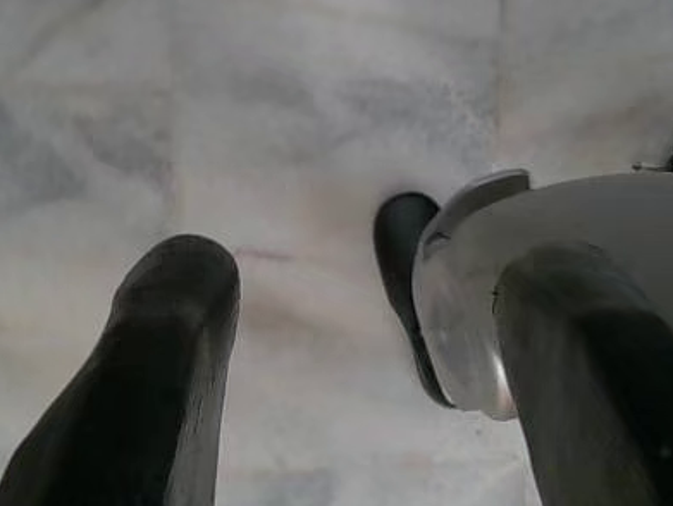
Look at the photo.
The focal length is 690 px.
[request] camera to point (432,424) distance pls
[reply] About 25.7 inches.
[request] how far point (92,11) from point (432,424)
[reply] About 18.9 inches.
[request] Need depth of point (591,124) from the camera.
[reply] About 23.8 inches.
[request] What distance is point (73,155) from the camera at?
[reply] About 23.6 inches.
